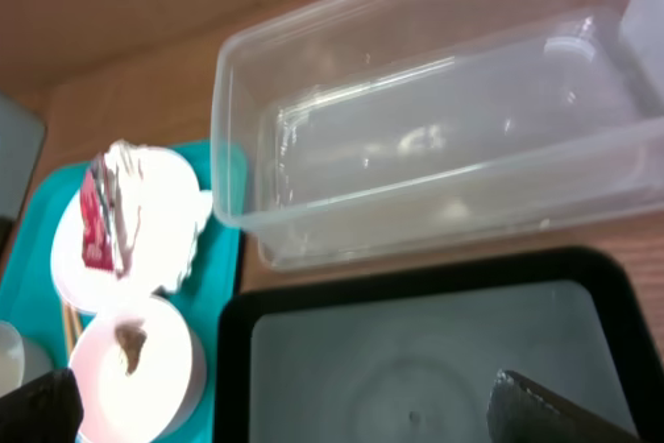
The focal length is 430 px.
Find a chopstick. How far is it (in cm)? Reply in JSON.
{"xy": [70, 318], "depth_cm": 43.8}
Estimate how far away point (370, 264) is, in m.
0.35
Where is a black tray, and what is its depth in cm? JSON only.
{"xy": [577, 264], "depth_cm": 27.1}
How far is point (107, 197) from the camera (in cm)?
43.3
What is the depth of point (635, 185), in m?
0.29
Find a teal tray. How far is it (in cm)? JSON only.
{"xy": [27, 305], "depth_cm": 47.9}
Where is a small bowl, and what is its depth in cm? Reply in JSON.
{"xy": [141, 404], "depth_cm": 33.9}
